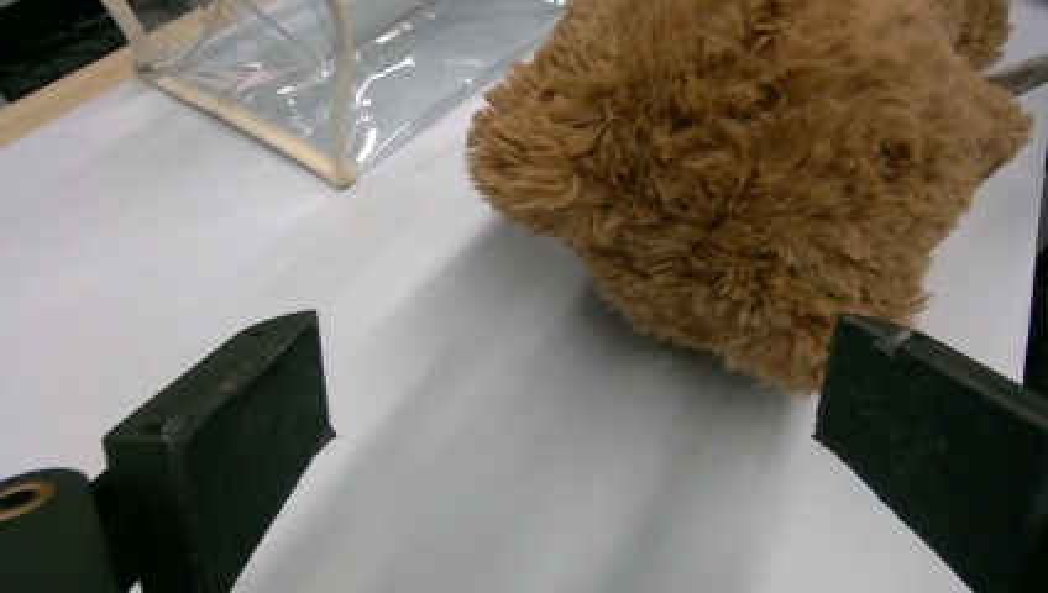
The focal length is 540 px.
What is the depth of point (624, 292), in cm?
16.7
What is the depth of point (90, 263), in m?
0.261
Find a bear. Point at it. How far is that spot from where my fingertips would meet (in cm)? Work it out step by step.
Where the fingertips would meet: pixel (570, 332), depth ~ 11.4 cm
Bear: pixel (742, 186), depth ~ 13.2 cm
Ahead = object depth - fingertip depth = 13.2 - 11.4 = 1.8 cm
Right of the fingertips ~ 4.4 cm
Down from the fingertips ~ -3.5 cm
Total distance = sqrt(ahead**2 + right**2 + down**2) = sqrt(1.8**2 + 4.4**2 + (-3.5)**2) = 5.9 cm
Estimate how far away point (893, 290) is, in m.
0.139
